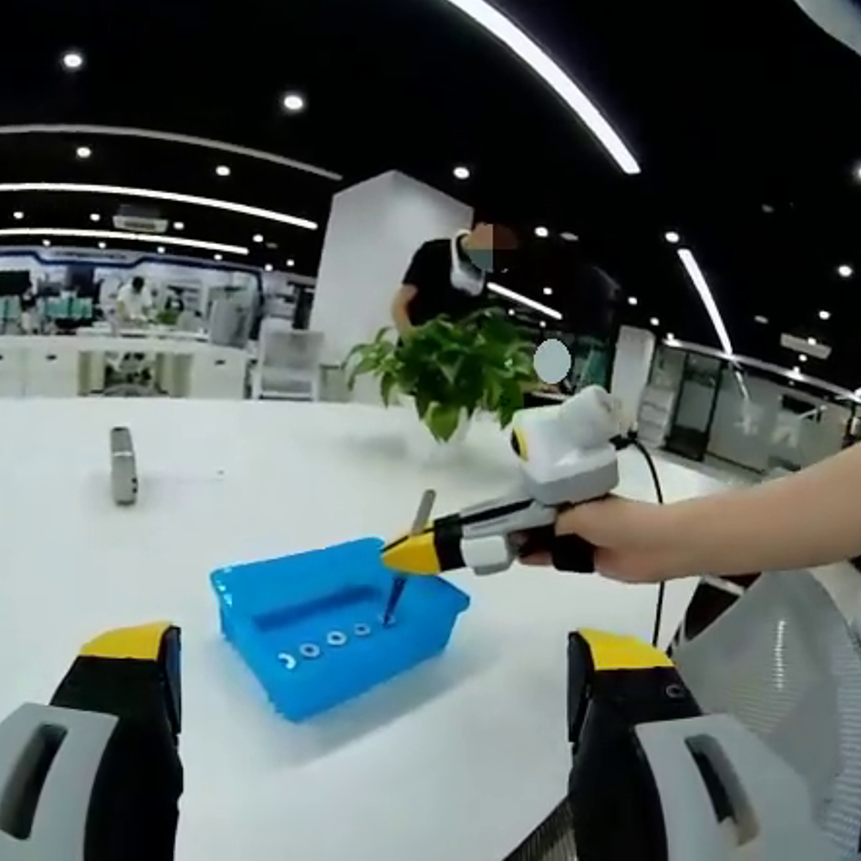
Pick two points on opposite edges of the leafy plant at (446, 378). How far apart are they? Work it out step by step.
Physical size ≈ 31.7 cm
Endpoints: (381, 390), (530, 364)
Size in pixels = √((530 − 381)² + (390 − 364)²) = 151 px
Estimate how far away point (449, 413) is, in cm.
78.2
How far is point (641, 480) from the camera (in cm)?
102.3
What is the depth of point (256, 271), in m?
4.945
